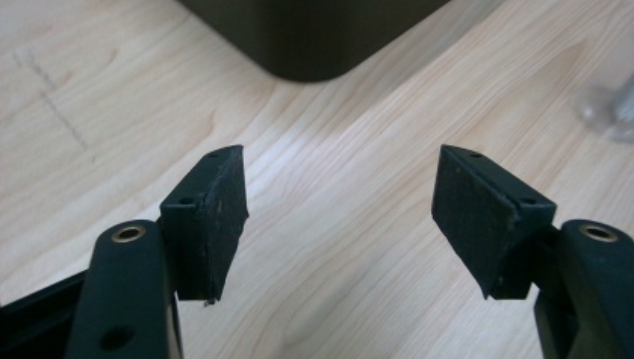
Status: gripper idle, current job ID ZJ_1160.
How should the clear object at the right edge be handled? Gently, with a light grip.
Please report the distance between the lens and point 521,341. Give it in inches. 5.8
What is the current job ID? The current job ID is ZJ_1160.
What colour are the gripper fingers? The gripper fingers are black.
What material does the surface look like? Wood
